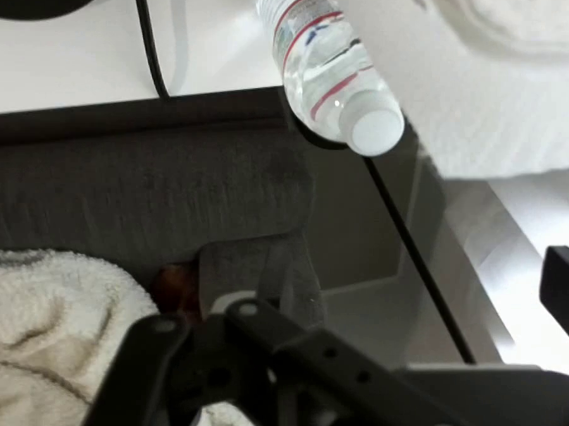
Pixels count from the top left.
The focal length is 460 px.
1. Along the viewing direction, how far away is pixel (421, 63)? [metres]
about 0.101 metres
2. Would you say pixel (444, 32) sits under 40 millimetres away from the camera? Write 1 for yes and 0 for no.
0
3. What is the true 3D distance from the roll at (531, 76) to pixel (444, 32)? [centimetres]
about 2.1 centimetres
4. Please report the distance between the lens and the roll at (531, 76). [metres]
about 0.094 metres
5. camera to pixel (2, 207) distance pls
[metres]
about 0.821 metres
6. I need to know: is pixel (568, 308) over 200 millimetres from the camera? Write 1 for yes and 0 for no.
0
